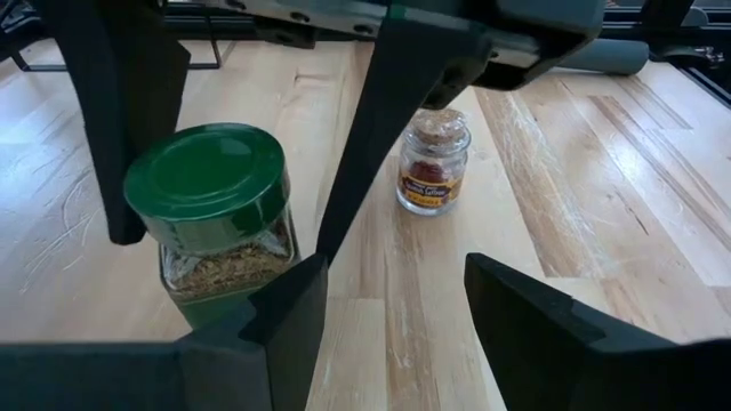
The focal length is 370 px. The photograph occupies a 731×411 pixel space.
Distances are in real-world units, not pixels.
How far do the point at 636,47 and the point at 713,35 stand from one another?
152mm

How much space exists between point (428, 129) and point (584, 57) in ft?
0.88

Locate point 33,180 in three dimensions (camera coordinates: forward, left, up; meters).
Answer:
(0.264, 0.241, 0.020)

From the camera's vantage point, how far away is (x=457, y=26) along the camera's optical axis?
0.291 feet

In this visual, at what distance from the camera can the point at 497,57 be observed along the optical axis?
0.384 feet

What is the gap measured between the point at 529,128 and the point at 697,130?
144mm

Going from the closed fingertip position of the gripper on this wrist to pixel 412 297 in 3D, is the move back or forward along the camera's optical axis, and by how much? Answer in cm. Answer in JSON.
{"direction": "forward", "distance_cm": 9.0}

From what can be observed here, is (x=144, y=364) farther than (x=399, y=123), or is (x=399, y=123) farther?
(x=399, y=123)

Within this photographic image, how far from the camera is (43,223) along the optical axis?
235 millimetres

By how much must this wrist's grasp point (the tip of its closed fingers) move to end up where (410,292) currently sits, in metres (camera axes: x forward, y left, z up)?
(0.092, -0.013, -0.027)

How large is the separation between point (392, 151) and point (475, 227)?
0.310 feet

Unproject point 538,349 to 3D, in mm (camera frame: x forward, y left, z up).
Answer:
(71, -33, -27)

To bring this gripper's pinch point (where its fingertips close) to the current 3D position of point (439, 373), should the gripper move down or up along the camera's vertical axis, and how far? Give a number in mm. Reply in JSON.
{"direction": "down", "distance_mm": 58}

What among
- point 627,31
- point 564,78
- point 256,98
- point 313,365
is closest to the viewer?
point 313,365

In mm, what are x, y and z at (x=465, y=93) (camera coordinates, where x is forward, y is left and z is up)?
(358, -94, 112)

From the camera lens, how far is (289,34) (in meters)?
0.13

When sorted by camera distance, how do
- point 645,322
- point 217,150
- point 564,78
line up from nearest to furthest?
point 217,150, point 645,322, point 564,78

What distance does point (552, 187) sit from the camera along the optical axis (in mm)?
262

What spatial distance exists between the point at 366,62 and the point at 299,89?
0.09 meters

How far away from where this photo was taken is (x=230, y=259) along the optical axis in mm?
107

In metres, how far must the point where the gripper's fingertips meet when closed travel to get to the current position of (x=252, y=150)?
0.06

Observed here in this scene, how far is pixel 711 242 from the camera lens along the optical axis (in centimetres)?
22.7

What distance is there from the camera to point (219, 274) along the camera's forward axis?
0.352 feet

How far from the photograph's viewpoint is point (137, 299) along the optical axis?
196mm

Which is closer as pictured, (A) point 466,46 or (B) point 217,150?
(A) point 466,46

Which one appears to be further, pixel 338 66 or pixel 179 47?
pixel 338 66

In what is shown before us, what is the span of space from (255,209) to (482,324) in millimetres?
67
